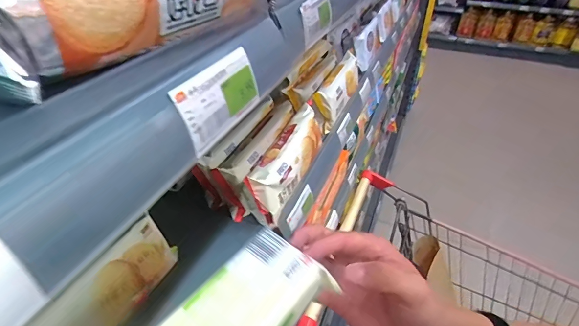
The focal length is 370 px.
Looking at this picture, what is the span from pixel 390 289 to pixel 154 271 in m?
0.24

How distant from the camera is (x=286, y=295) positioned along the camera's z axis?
257 mm

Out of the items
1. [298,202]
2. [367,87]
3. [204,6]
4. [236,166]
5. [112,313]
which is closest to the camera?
[204,6]

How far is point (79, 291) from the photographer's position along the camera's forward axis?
31.3cm

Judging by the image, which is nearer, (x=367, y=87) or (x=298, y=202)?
(x=298, y=202)

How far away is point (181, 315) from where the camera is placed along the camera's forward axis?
230mm

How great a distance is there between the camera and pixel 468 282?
3.335 ft

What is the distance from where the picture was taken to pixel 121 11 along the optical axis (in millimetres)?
185

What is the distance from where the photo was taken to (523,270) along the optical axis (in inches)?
35.86

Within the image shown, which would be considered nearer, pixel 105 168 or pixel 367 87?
pixel 105 168

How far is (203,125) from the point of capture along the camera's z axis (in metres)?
0.22

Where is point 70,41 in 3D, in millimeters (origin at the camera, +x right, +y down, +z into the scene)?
(-99, -55, 167)

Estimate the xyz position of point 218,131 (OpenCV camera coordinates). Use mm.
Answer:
(-44, -19, 229)

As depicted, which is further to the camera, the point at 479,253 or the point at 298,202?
the point at 479,253

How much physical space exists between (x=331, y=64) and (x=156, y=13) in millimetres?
568

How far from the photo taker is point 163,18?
21.0 centimetres

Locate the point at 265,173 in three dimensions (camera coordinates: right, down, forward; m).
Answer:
(-0.028, 0.012, 0.439)

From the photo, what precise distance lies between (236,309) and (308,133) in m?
0.33

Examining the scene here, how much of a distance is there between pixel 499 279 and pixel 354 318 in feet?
2.69

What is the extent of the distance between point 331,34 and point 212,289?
28.06 inches

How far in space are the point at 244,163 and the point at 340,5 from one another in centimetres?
53.0

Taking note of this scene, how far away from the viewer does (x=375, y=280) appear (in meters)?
0.28

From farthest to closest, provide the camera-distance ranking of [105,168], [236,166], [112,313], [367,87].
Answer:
[367,87]
[236,166]
[112,313]
[105,168]
